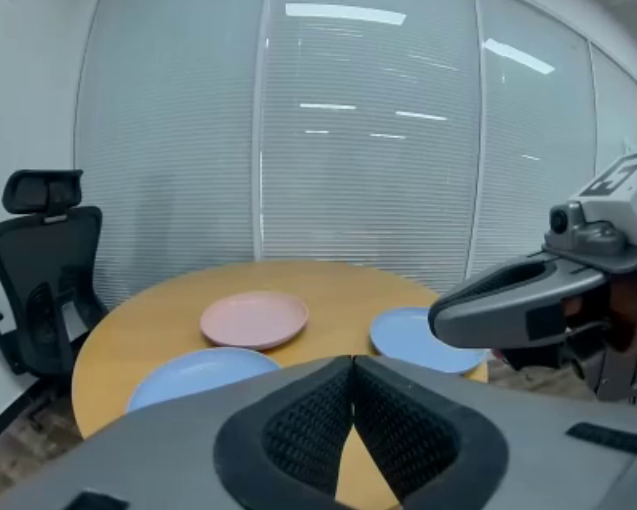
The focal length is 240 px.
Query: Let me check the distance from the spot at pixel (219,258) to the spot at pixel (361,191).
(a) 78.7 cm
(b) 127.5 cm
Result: (a)
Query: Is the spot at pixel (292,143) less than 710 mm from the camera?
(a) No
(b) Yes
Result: (a)
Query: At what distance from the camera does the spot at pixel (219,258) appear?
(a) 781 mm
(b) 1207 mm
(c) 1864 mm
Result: (b)
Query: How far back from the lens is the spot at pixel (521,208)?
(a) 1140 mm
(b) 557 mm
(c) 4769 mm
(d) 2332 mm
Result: (a)
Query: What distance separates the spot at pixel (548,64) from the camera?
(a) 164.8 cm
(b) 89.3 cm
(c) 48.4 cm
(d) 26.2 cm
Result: (b)
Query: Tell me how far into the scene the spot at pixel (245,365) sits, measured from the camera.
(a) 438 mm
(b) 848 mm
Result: (a)
